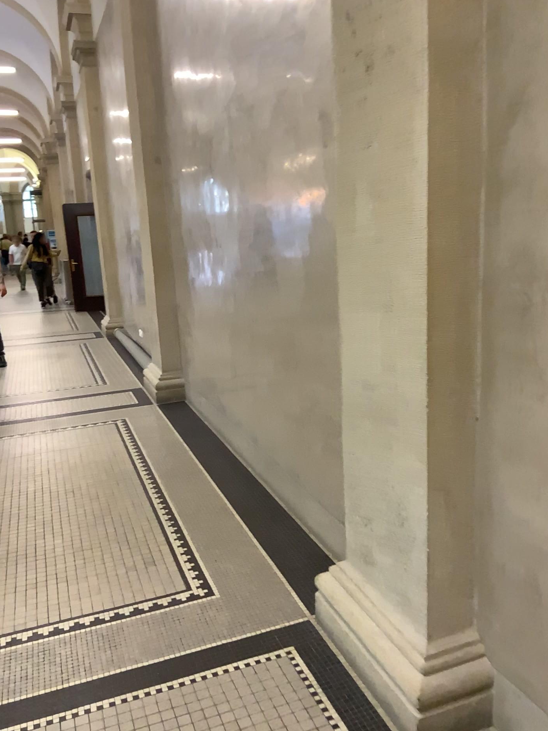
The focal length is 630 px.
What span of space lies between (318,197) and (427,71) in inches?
44.2

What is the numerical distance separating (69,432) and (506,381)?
13.2 feet

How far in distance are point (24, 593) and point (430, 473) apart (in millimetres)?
1960

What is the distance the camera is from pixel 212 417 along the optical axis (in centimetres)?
489

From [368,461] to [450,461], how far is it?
36cm

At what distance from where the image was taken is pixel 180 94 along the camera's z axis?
14.8 feet

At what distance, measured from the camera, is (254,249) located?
3.53 meters

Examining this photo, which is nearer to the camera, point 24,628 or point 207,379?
point 24,628

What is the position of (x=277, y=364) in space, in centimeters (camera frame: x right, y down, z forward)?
(2, -1, 337)

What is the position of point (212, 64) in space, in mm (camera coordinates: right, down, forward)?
(-375, -1843, 3829)

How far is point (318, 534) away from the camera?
3.09 meters

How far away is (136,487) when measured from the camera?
3.88 meters

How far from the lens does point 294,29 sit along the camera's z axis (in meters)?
2.64

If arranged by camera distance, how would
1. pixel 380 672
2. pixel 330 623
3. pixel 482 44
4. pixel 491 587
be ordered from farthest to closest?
pixel 330 623, pixel 380 672, pixel 491 587, pixel 482 44

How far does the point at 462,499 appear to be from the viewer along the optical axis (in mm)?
1877

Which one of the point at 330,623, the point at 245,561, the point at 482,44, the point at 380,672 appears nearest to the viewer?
the point at 482,44

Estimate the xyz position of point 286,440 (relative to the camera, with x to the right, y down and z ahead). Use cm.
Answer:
(7, 41, 338)

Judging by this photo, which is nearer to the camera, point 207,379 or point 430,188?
point 430,188

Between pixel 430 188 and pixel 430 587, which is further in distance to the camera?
pixel 430 587

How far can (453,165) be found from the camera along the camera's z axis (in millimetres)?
1654

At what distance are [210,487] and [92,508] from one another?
2.28 feet

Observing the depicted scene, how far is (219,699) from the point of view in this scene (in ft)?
6.91

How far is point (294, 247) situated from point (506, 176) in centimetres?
147
